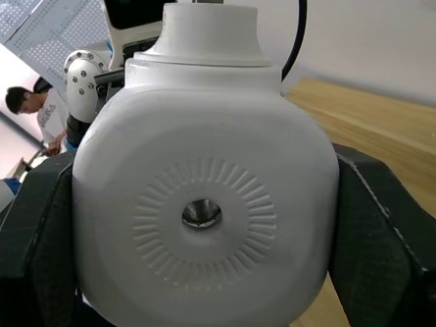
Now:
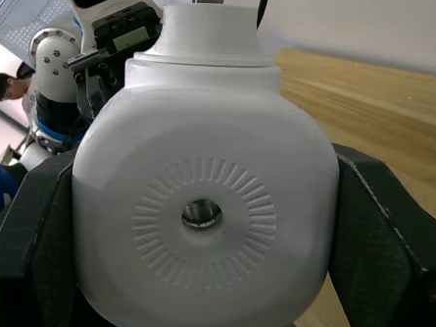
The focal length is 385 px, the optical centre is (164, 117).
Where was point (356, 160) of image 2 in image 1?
on the gripper
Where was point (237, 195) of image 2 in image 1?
moved
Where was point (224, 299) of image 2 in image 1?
moved
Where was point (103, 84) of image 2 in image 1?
hidden
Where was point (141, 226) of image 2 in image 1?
moved
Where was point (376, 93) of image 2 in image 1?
[398, 128]
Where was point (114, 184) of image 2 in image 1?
moved
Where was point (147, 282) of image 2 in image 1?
moved
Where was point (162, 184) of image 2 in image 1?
moved
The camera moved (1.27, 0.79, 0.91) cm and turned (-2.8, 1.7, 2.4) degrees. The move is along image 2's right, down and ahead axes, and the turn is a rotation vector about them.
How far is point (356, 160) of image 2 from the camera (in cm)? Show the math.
In image 1: it moves with the camera, so can't triangulate
Depth by eye ≈ 8.1 cm
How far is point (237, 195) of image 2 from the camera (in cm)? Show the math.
In image 1: it moved, so can't triangulate
Depth by eye ≈ 7.8 cm
